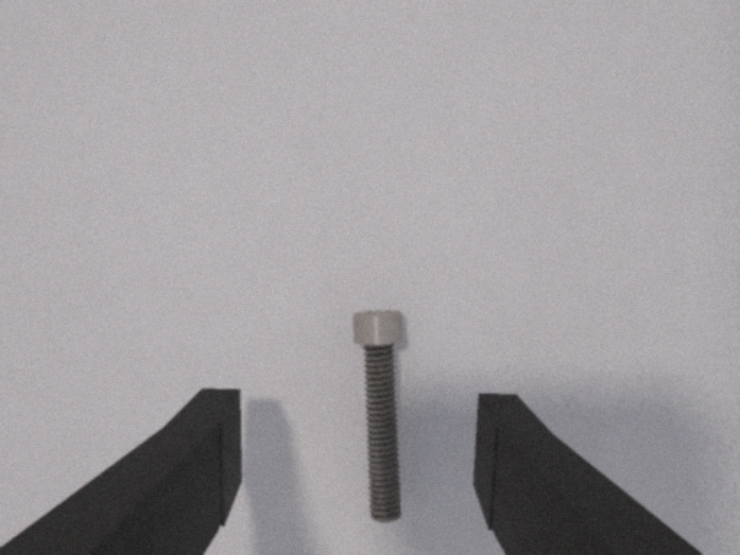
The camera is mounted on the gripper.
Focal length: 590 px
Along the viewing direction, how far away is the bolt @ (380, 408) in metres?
The estimated depth of the bolt @ (380, 408) from the camera is 0.144 m.
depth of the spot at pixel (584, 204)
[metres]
From the viewpoint of this photo, the spot at pixel (584, 204) is 0.145 m away.
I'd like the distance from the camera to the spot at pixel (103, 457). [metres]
The camera is separated from the spot at pixel (103, 457) by 0.164 m.
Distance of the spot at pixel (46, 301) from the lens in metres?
The camera depth at the spot at pixel (46, 301) is 0.166 m.
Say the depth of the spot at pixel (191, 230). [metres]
The depth of the spot at pixel (191, 230) is 0.160 m.
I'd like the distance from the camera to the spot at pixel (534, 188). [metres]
The camera is separated from the spot at pixel (534, 188) by 0.147 m.
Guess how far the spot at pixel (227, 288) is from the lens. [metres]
The camera is separated from the spot at pixel (227, 288) by 0.159 m.
